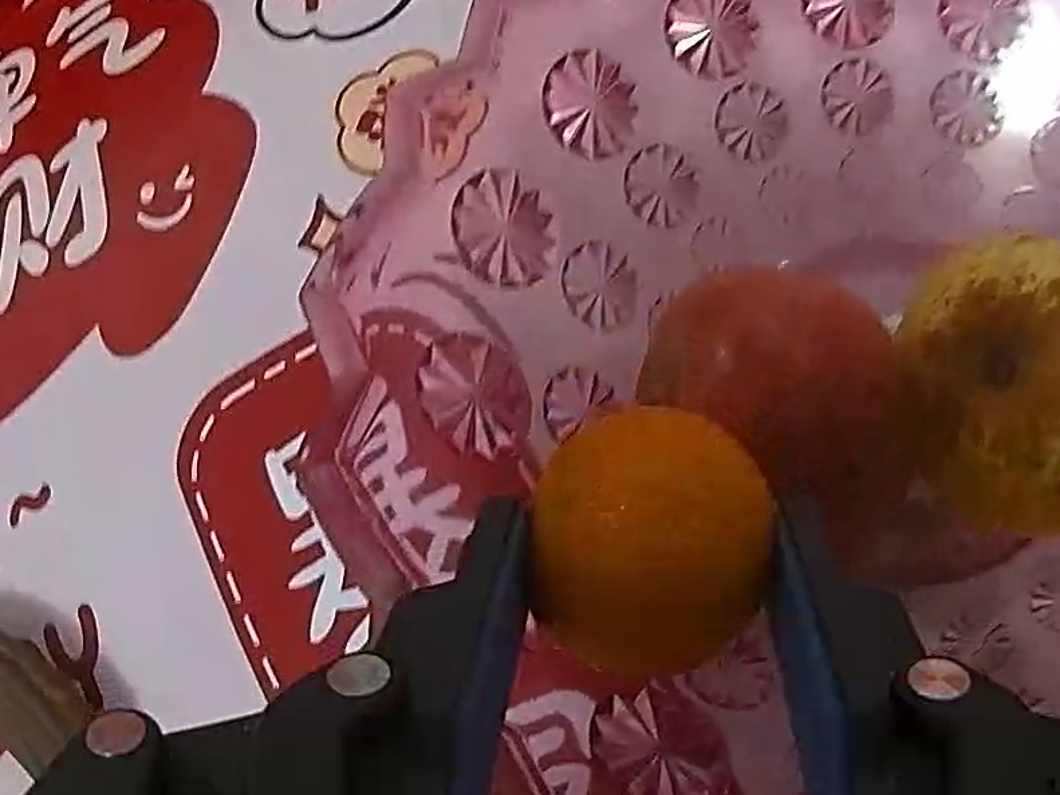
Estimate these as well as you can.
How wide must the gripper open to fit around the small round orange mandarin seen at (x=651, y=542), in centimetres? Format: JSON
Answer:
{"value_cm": 3}
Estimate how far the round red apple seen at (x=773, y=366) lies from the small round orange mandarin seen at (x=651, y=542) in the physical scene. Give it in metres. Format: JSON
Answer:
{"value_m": 0.06}
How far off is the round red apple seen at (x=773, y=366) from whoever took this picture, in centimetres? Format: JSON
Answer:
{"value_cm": 16}
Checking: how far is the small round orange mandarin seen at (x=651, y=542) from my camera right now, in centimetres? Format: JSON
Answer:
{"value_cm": 10}
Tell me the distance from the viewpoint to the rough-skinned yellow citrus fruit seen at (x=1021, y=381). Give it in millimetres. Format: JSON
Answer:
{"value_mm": 160}
